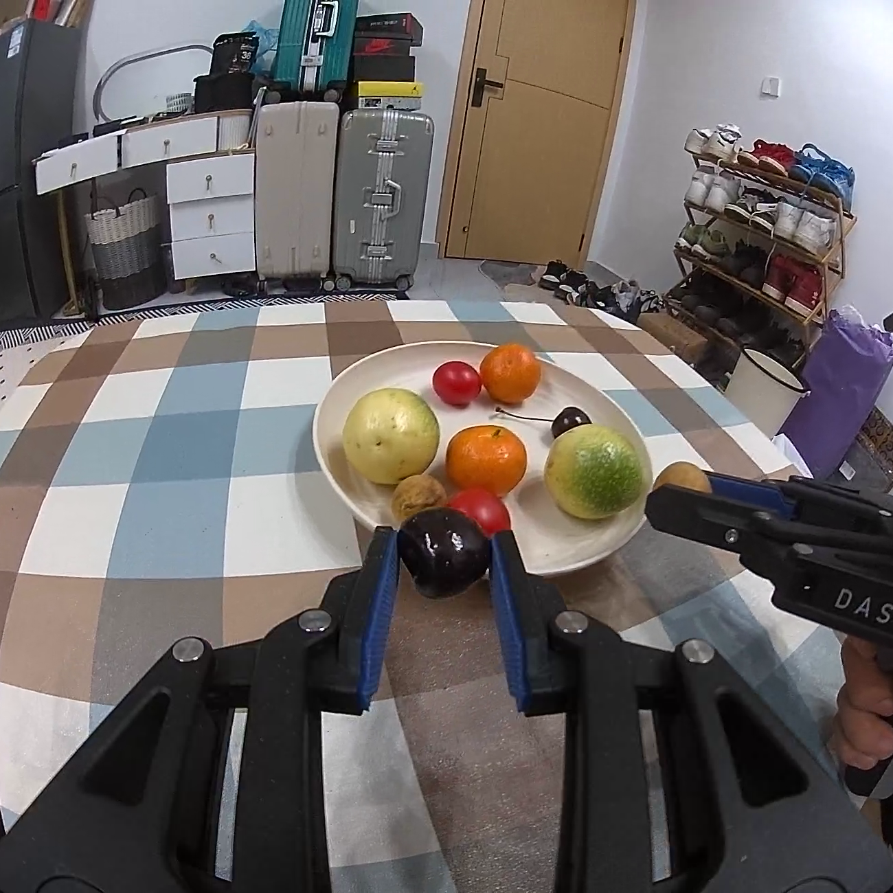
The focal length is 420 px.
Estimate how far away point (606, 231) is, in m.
2.921
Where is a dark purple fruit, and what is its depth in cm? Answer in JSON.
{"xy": [444, 555], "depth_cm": 13.2}
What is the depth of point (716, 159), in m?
1.290
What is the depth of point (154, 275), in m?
1.698
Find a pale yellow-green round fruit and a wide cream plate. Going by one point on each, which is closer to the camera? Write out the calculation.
Pale yellow-green round fruit: pixel (391, 435), depth ≈ 22.4 cm
Wide cream plate: pixel (380, 365), depth ≈ 32.9 cm
Compare the depths: 22.4 < 32.9
Answer: pale yellow-green round fruit
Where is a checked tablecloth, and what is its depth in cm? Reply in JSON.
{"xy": [133, 440], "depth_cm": 25.6}
